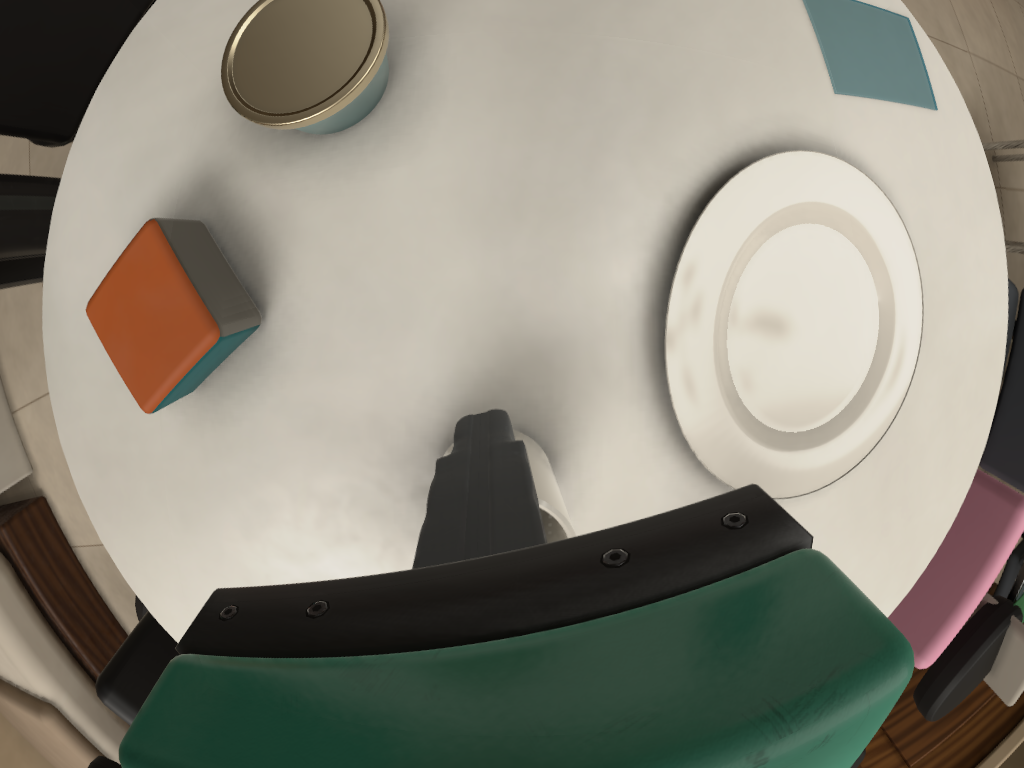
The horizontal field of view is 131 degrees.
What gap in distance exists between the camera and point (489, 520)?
10.2cm

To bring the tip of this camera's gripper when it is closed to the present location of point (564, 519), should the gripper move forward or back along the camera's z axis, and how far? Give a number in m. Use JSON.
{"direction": "forward", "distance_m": 0.022}

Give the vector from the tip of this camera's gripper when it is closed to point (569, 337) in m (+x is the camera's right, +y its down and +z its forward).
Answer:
(0.046, -0.051, 0.091)

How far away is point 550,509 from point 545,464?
0.190 feet

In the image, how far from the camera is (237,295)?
0.773ft

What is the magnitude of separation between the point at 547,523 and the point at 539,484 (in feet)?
0.200

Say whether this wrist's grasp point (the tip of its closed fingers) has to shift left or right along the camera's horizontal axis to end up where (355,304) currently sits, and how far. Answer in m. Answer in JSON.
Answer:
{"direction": "left", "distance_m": 0.086}

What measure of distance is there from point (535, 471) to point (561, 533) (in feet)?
0.129

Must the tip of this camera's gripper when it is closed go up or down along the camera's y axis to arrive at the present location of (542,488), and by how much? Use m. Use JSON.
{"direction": "down", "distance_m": 0.029}

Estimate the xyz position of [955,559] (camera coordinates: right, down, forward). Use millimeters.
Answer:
(732, 290, 438)

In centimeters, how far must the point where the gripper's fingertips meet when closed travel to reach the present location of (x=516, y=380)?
10.0

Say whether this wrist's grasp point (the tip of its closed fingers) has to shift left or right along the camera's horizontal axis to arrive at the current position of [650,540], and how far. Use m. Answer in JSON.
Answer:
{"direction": "right", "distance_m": 0.032}

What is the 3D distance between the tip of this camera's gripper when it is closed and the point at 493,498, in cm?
7.3

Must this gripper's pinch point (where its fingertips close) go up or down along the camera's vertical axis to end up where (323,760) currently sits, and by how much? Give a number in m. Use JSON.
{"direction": "down", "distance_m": 0.021}

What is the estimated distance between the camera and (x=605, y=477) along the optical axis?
0.993 feet

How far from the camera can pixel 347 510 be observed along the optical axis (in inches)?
11.79

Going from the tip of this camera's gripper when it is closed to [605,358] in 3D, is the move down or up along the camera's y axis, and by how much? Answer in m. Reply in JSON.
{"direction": "up", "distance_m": 0.039}

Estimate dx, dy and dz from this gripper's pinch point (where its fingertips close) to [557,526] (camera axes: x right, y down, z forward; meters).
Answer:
(0.036, 0.059, 0.064)

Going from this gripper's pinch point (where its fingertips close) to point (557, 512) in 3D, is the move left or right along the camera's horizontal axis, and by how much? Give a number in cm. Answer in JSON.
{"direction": "right", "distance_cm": 3.1}

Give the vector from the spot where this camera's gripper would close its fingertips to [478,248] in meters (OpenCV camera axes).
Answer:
(-0.010, -0.103, 0.073)
